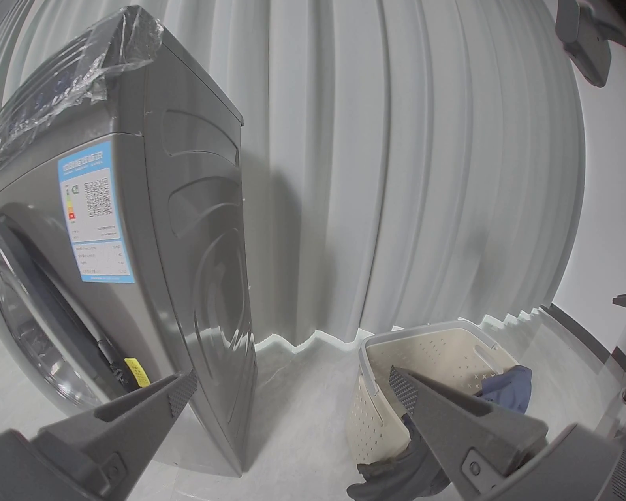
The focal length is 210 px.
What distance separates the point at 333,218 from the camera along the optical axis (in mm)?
737

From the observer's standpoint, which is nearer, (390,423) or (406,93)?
(390,423)

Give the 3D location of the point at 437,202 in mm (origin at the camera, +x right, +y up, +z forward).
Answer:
(487, 190, 746)

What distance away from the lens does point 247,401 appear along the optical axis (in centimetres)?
47.2

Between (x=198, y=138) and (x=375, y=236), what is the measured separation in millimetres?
604

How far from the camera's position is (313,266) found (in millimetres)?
742

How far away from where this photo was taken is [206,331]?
239 mm

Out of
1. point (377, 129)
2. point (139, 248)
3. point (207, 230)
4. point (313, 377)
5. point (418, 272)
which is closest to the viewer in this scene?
point (139, 248)

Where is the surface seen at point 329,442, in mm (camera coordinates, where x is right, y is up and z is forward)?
(64, -550, 449)

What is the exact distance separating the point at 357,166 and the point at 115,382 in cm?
74.8

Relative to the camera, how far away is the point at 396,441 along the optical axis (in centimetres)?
24.7

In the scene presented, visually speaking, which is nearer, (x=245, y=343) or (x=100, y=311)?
(x=100, y=311)

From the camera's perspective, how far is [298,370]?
710mm

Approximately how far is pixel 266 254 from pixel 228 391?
46.3 cm

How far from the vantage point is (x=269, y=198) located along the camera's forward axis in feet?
2.178

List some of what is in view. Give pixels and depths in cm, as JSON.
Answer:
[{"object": "basket", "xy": [431, 361], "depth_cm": 52.6}]

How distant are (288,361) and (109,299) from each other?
74.8cm

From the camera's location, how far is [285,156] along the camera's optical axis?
0.607 m
